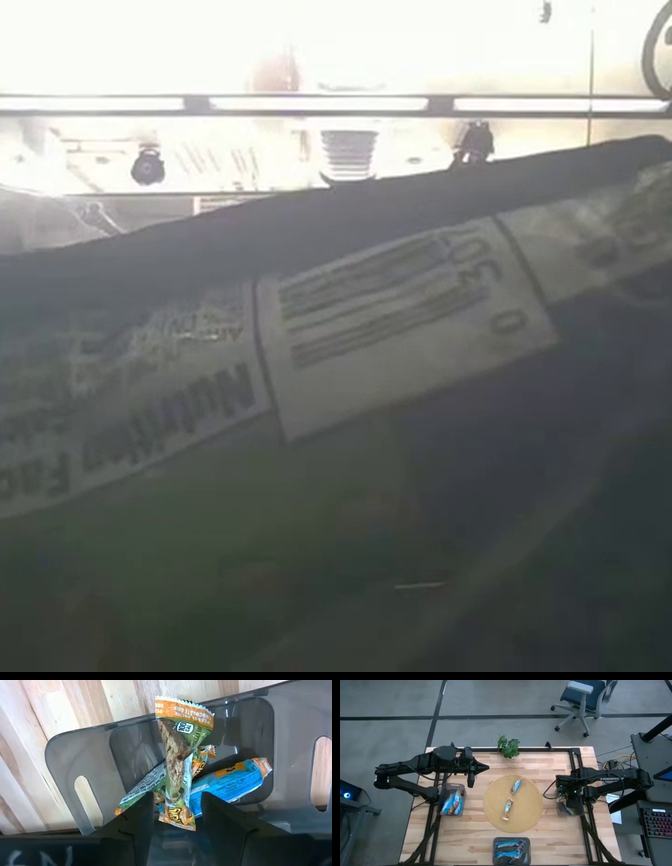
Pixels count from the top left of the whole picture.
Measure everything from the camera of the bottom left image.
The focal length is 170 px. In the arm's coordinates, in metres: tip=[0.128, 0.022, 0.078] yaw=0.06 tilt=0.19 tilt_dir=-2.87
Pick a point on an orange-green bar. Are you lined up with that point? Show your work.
Orange-green bar: at (178, 757)
Where the gripper would land: (185, 780)
Gap right in the picture ≈ -0.006 m
Gap up in the picture ≈ 0.020 m
Picture right, in the arm's axes = (cos(yaw), sin(yaw)) = (cos(0.06), sin(0.06)) = (0.998, 0.060)
Picture up, in the arm's axes = (-sin(yaw), cos(yaw)) = (-0.060, 0.998)
Move = gap right * picture right + gap up * picture up = -0.006 * (0.998, 0.060) + 0.020 * (-0.060, 0.998) = (-0.007, 0.020) m
New position = tip + move = (0.128, 0.022) + (-0.007, 0.020) = (0.121, 0.042) m
Length of the move = sqrt((-0.007)^2 + 0.020^2) = 0.021 m
Lined up (within 0.02 m)? 0.021 >= 0.02, so no
